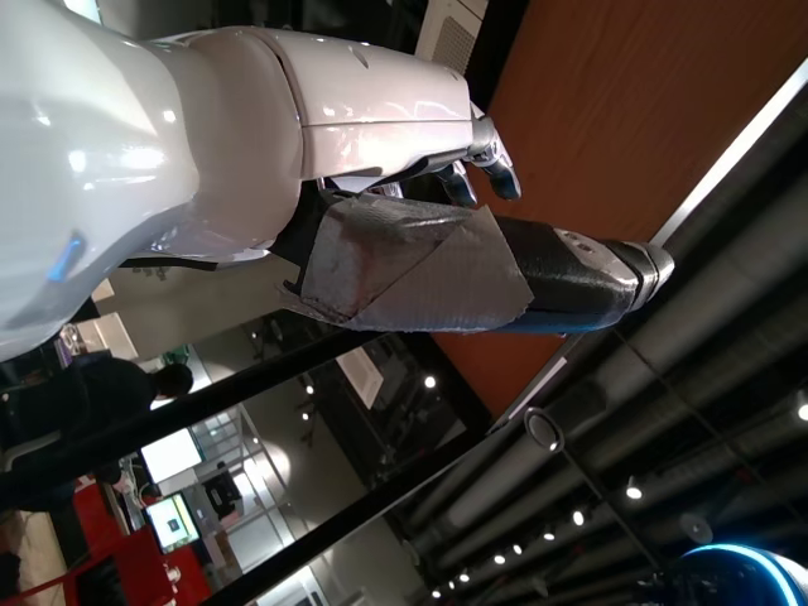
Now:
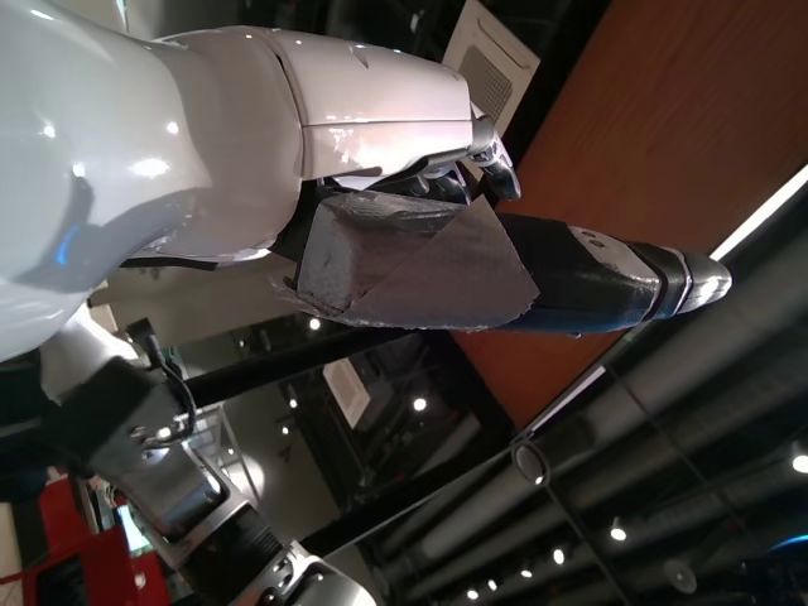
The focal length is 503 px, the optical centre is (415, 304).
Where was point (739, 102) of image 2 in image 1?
[651, 102]
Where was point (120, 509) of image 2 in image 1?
[149, 508]
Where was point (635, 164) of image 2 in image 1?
[567, 164]
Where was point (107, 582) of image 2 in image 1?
[143, 579]
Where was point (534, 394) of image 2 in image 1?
[505, 386]
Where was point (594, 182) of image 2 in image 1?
[532, 182]
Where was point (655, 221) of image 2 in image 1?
[590, 219]
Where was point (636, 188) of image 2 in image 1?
[570, 187]
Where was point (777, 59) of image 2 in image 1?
[680, 59]
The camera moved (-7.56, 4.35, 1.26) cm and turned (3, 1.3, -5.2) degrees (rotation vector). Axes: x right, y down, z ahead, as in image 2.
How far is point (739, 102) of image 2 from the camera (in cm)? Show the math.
Same point in image 1: (651, 102)
Lens distortion: small
Without the rotation = (651, 102) rotated by (-3, -1.3, 5.2) degrees = (649, 155)
Shift in x = 649 - 739 = -90 px
Pixels from centre = 649 - 415 = 234 px
Depth = (focal length · move right - pixels from centre · move ahead) / shift = (503 · (-7.56) - 234 · 1.26) / (-90) = (-3802.68 - 294.84) / (-90) = -4097.52 / (-90) = 45.5 cm
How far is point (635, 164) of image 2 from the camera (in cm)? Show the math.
Same point in image 1: (567, 164)
Lens distortion: small
Without the rotation = (567, 164) rotated by (-3, -1.3, 5.2) degrees = (563, 206)
Shift in x = 563 - 635 = -72 px
Pixels from centre = 563 - 415 = 148 px
Depth = (focal length · move right - pixels from centre · move ahead) / shift = (503 · (-7.56) - 148 · 1.26) / (-72) = (-3802.68 - 186.48) / (-72) = -3989.16 / (-72) = 55.4 cm
